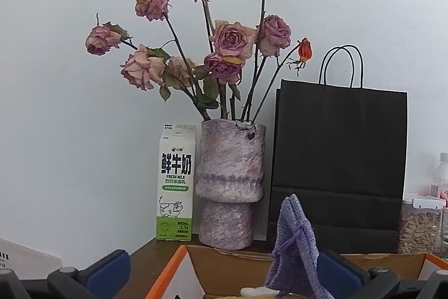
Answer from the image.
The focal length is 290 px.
Input: How much is the width of the milk carton near [177, 144]?
Output: 7.1 cm
Input: How far off is the frosted plastic bottle near [443, 183] from the black paper bag near [340, 141]?
Output: 28.7 cm
Input: How far does the milk carton near [177, 144] extend at its longest?
Output: 23.3 cm
Input: Give me the depth of the frosted plastic bottle near [443, 183].
Output: 52.0 cm
Input: how far is it the milk carton near [177, 144] to the purple woven cloth near [292, 270]
Output: 40.7 cm
